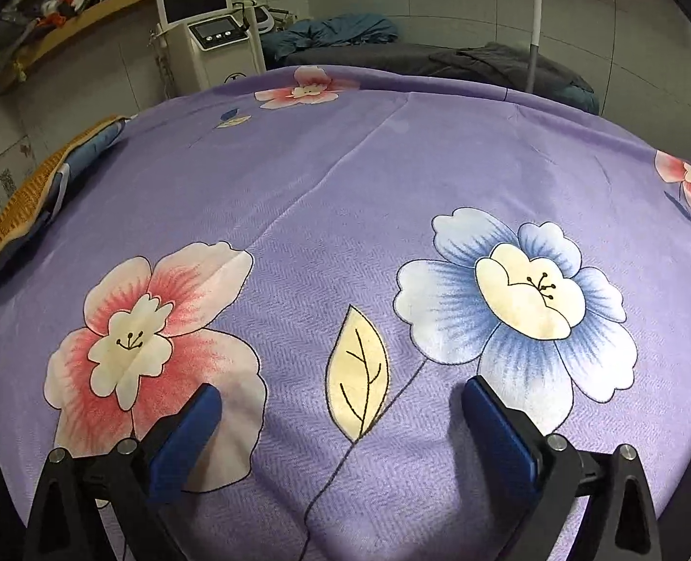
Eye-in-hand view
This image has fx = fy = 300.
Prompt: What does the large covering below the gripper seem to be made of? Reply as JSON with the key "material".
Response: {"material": "fabric"}

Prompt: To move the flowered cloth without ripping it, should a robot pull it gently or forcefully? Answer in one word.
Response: Gently

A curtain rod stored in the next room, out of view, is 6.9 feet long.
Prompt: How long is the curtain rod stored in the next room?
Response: 6.9 feet long

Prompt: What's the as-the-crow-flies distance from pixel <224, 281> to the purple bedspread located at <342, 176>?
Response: 12.1 centimeters

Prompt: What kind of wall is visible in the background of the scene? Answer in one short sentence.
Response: The background shows a pale wall with large tile-like panels.

